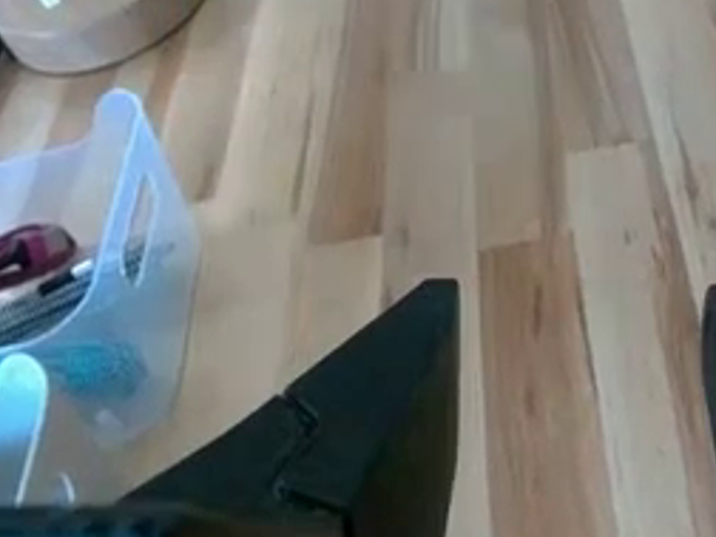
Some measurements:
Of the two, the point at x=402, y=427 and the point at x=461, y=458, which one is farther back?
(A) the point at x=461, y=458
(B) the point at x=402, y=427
(A) the point at x=461, y=458
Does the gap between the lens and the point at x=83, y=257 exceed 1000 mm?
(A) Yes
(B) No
(B) No
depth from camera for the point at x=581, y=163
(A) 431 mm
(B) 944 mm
(A) 431 mm
